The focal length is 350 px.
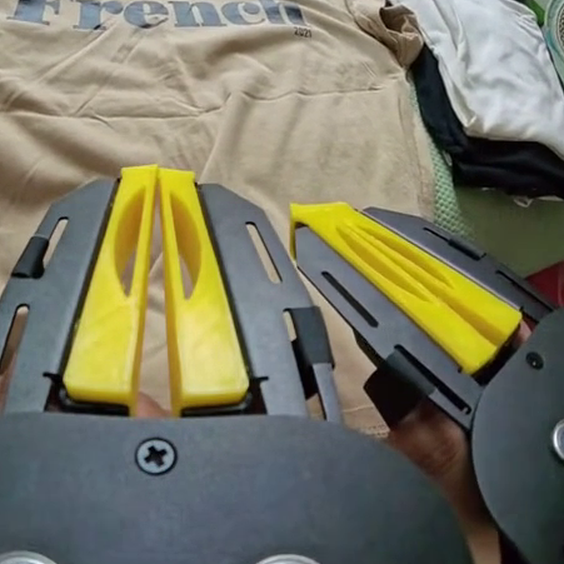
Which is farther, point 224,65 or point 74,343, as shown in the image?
point 224,65

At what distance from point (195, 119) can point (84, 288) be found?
0.839 ft

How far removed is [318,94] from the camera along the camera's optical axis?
1.116ft

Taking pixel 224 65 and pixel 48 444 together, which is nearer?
pixel 48 444

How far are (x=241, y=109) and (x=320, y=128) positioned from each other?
0.262 ft

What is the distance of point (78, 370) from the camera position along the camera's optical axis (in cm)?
6.2

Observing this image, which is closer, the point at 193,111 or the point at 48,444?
the point at 48,444

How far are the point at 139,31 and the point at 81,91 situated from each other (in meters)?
0.112

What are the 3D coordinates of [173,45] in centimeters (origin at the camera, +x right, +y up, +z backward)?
(-10.1, 24.5, -29.6)

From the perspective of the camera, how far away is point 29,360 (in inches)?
2.31

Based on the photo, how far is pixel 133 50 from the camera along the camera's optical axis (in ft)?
0.913

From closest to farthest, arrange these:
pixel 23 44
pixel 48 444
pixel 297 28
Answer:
pixel 48 444
pixel 23 44
pixel 297 28

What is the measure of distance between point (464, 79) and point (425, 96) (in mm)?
52

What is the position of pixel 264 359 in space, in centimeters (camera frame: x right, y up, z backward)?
(-0.3, -1.6, -7.6)

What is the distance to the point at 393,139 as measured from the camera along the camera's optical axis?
345 mm

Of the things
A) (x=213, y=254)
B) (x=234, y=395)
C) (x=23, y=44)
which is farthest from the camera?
(x=23, y=44)

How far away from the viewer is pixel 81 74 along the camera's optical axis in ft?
0.815

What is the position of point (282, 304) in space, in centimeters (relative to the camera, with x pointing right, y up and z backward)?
(0.0, -0.5, -8.6)

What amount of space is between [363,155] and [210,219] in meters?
0.270

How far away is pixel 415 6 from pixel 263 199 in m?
0.378

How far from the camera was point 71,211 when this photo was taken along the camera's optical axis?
3.34 inches

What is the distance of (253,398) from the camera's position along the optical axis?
0.242 ft

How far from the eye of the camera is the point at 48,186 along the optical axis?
221 mm
